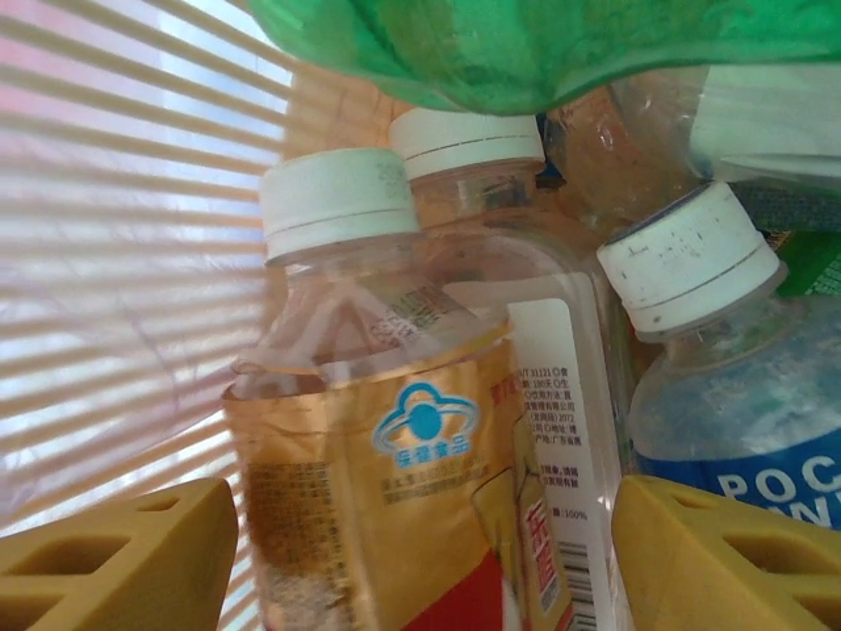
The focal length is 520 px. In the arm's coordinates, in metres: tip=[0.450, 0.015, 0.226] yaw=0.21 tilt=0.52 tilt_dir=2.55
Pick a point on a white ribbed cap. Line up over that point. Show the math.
White ribbed cap: pixel (436, 141)
Where the gripper would land: (425, 503)
Offset right in the picture: about -0.011 m (measured in the arm's xy plane; from this camera angle, the point appears right of the landing spot)
Offset up in the picture: about 0.073 m
Picture right, in the arm's axes = (cos(yaw), sin(yaw)) = (cos(0.21), sin(0.21)) = (0.978, 0.208)
Picture up, in the arm's axes = (-sin(yaw), cos(yaw)) = (-0.208, 0.978)
Move = offset right * picture right + offset up * picture up = -0.011 * (0.978, 0.208) + 0.073 * (-0.208, 0.978) = (-0.026, 0.069) m
Target = tip + move = (0.450, 0.015) + (-0.026, 0.069) = (0.424, 0.084) m
Length of the move = sqrt((-0.026)^2 + 0.069^2) = 0.074 m
Lined up to begin with (within 0.02 m)? 0.074 >= 0.02, so no
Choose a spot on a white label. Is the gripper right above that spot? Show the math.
White label: pixel (544, 342)
Where the gripper would land: (425, 503)
Offset right in the picture: about 0.017 m
Offset up in the picture: about 0.025 m
Picture right, in the arm's axes = (cos(yaw), sin(yaw)) = (cos(0.21), sin(0.21)) = (0.978, 0.208)
Picture up, in the arm's axes = (-sin(yaw), cos(yaw)) = (-0.208, 0.978)
Move = offset right * picture right + offset up * picture up = 0.017 * (0.978, 0.208) + 0.025 * (-0.208, 0.978) = (0.011, 0.028) m
Target = tip + move = (0.450, 0.015) + (0.011, 0.028) = (0.461, 0.043) m
Length of the move = sqrt(0.011^2 + 0.028^2) = 0.030 m
Lined up (within 0.02 m)? 0.030 >= 0.02, so no
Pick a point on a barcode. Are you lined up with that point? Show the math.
Barcode: pixel (573, 552)
Where the gripper would land: (425, 503)
Offset right in the picture: about 0.023 m
Offset up in the picture: about -0.024 m
Picture right, in the arm's axes = (cos(yaw), sin(yaw)) = (cos(0.21), sin(0.21)) = (0.978, 0.208)
Picture up, in the arm's axes = (-sin(yaw), cos(yaw)) = (-0.208, 0.978)
Move = offset right * picture right + offset up * picture up = 0.023 * (0.978, 0.208) + (-0.024) * (-0.208, 0.978) = (0.027, -0.019) m
Target = tip + move = (0.450, 0.015) + (0.027, -0.019) = (0.477, -0.004) m
Length of the move = sqrt(0.027^2 + (-0.019)^2) = 0.033 m
Lined up (within 0.02 m)? 0.033 >= 0.02, so no
